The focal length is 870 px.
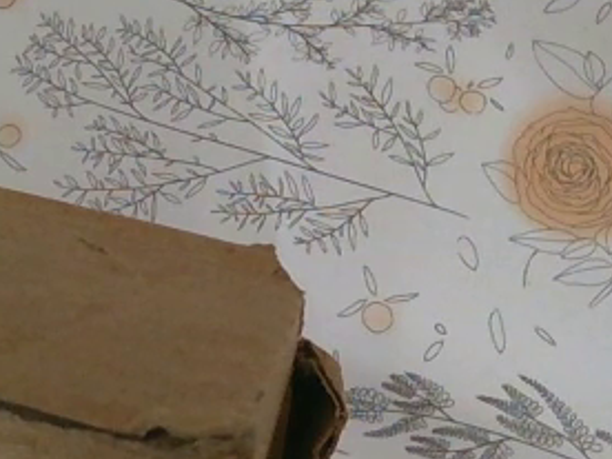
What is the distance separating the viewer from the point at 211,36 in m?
0.287

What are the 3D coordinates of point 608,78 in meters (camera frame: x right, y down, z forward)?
(0.095, -0.048, 0.284)

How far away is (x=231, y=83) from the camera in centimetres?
28.3

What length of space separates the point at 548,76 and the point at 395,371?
0.351 feet

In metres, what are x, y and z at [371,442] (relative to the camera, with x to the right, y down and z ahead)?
(0.018, 0.061, 0.251)

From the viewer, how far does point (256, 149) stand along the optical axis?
27.6 cm

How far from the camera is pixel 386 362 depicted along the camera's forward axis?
257 millimetres

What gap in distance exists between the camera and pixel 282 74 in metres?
0.283

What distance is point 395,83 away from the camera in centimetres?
28.3

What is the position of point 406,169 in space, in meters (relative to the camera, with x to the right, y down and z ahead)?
(0.031, -0.019, 0.275)

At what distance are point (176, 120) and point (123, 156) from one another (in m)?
0.021

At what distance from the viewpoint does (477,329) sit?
261 mm

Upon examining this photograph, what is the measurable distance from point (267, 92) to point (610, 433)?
5.70 inches

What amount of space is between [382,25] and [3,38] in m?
0.128

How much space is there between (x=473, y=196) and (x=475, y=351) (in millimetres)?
48

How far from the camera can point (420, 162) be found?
275 millimetres

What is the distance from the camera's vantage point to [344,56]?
286 millimetres

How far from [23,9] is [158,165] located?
0.249ft
